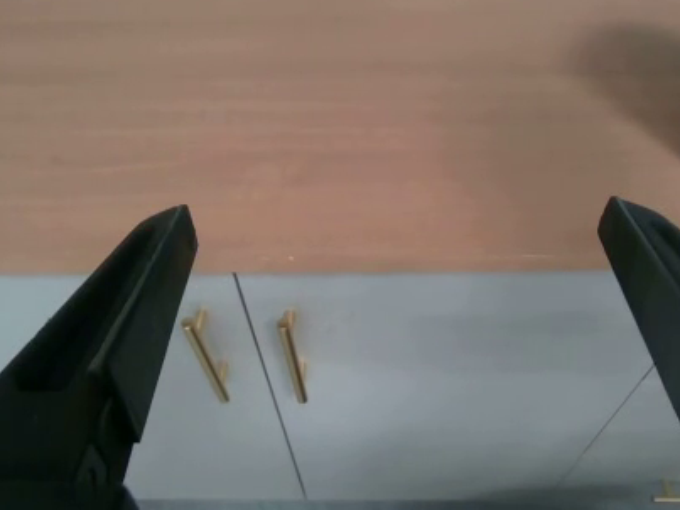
Camera-wise, pixel [547, 124] or pixel [350, 220], which is closer?
a. pixel [350, 220] b. pixel [547, 124]

a

What is the depth value of pixel [341, 147]?
a. 1789mm b. 496mm c. 261mm d. 942mm

b

Does pixel [193, 24] sit beyond the 520mm mark from the camera?
a. No b. Yes

b

Depth estimate for pixel [171, 404], please.
a. 319mm b. 621mm

b

